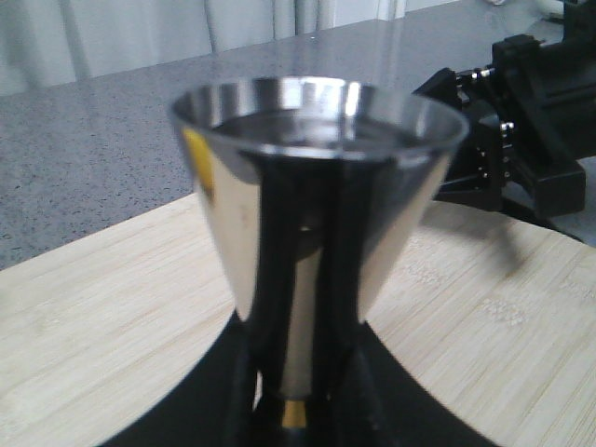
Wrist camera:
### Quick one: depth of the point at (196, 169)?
By my estimate, the point at (196, 169) is 0.066 m from the camera.

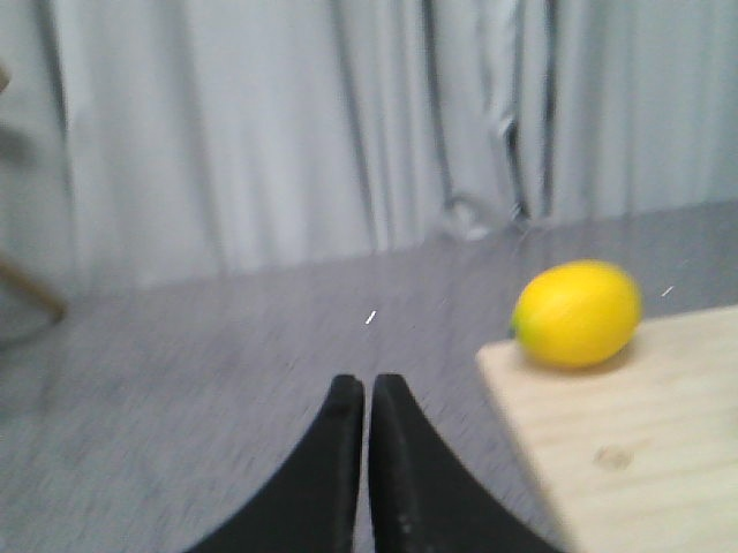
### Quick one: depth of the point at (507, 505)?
By my estimate, the point at (507, 505) is 0.309 m from the camera.

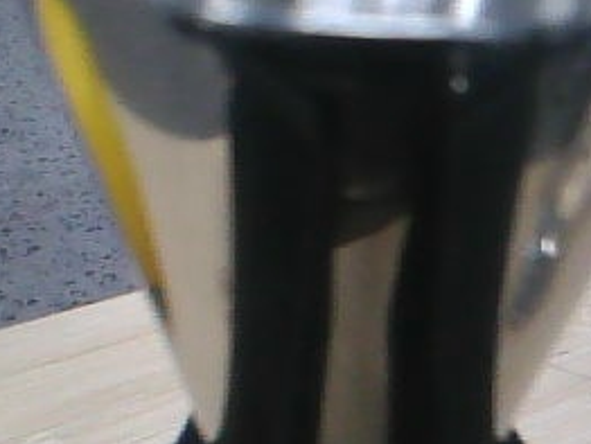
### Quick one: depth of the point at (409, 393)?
By my estimate, the point at (409, 393) is 0.072 m from the camera.

